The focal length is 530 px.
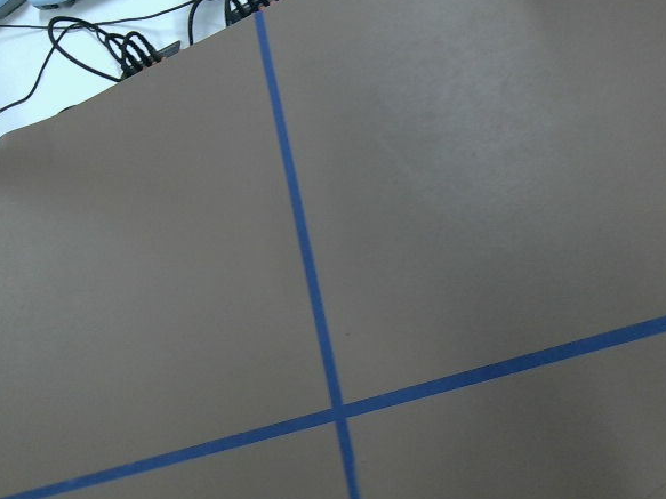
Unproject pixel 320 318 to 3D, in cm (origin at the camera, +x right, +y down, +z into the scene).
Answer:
(-1.0, 5.7, 43.6)

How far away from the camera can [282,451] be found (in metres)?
0.420

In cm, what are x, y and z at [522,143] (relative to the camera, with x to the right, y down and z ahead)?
(14.8, -8.3, 40.9)

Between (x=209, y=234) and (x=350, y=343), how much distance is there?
173 millimetres

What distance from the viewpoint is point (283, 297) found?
452 millimetres

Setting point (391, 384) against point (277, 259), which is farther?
point (277, 259)

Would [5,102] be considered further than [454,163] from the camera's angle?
Yes

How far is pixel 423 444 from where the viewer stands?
0.383 m

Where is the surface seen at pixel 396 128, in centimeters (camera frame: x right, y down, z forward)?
(5.5, -10.4, 45.1)

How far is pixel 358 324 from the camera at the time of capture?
0.423 meters

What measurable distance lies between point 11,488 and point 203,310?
260 millimetres

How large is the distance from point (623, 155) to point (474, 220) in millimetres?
115

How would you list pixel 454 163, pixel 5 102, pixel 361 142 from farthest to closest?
1. pixel 5 102
2. pixel 361 142
3. pixel 454 163

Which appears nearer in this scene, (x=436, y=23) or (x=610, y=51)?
(x=610, y=51)

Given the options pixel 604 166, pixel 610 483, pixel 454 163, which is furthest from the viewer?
pixel 454 163

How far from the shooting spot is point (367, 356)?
1.357 ft

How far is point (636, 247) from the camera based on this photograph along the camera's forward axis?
0.363 m

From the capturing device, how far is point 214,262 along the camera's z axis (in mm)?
486

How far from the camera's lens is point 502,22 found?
43.9cm

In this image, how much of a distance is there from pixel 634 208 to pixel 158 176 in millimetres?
426

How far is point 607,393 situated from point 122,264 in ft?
1.430

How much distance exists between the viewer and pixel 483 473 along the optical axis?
1.195ft

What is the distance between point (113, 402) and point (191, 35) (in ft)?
1.506
